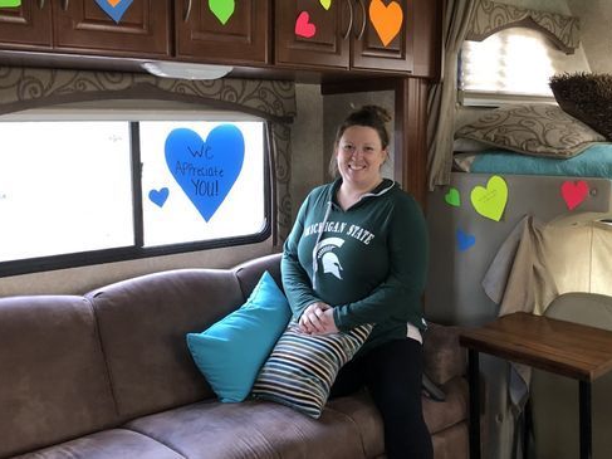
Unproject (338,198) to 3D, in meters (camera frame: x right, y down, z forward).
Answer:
(0.12, -0.12, 2.52)

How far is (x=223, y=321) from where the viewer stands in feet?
8.04

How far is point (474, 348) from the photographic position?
249 centimetres

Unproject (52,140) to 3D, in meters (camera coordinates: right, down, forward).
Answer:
(-0.95, -0.33, 2.46)

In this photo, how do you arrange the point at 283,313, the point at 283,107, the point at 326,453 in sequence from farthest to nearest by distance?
the point at 283,107 > the point at 283,313 > the point at 326,453

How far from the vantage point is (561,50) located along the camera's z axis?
379 cm

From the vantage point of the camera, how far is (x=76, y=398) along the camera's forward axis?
217 cm

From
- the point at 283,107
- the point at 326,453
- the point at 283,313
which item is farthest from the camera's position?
the point at 283,107

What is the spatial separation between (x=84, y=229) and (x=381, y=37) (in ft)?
4.64

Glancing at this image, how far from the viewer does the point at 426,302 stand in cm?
315

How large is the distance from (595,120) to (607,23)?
1240 millimetres

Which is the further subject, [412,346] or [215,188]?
[215,188]

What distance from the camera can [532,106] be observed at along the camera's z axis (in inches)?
115

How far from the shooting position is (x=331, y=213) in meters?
2.48

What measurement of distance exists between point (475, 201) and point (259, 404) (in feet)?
4.27

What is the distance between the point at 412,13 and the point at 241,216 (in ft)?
3.83

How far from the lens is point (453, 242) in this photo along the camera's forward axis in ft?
9.83

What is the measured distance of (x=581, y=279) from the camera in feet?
10.2

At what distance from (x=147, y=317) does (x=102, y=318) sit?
16 cm

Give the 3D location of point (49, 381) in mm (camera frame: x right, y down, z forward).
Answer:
(-826, 490, 2128)

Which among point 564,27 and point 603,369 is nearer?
point 603,369

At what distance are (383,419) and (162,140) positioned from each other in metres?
1.41
